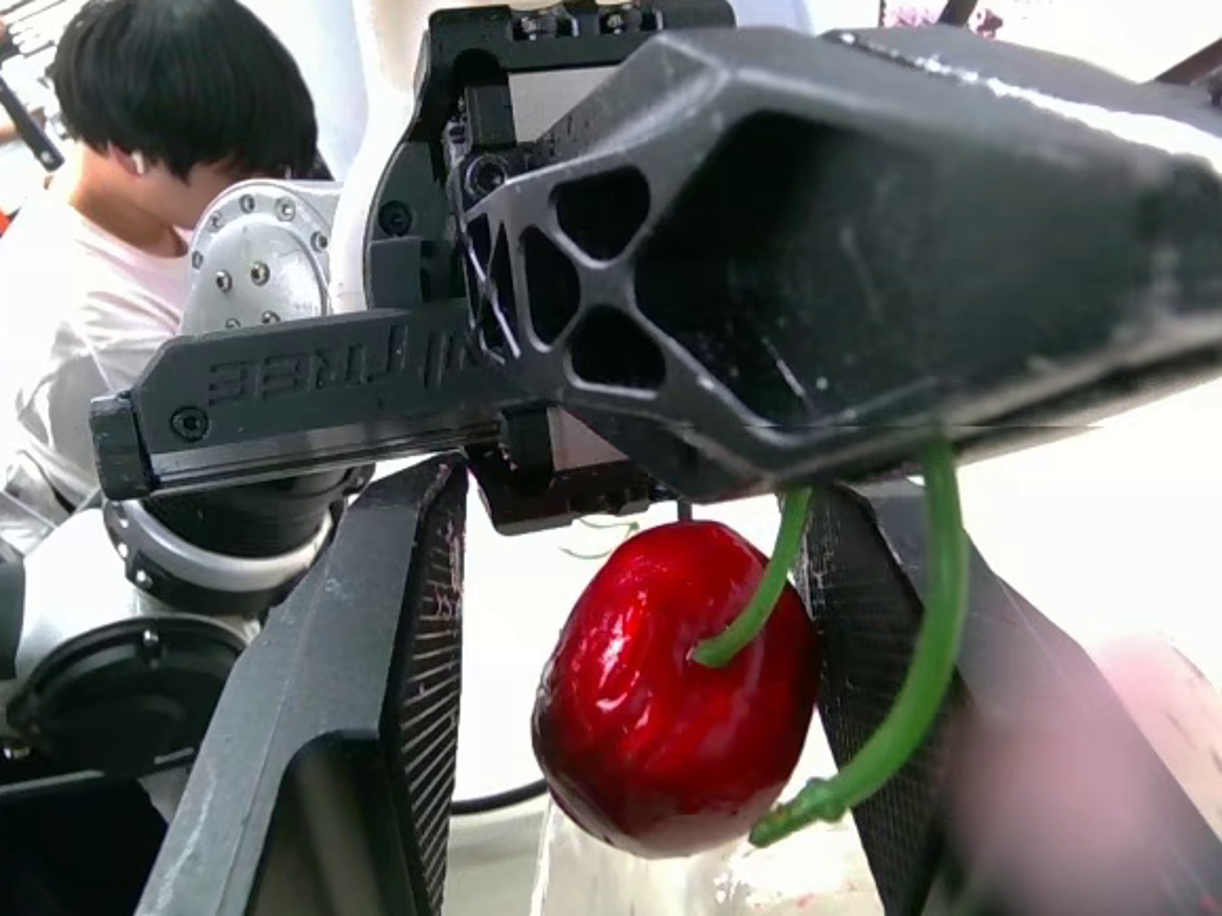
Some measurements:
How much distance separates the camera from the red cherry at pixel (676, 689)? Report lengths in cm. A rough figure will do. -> Approximately 7 centimetres
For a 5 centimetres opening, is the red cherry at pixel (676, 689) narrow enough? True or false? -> True
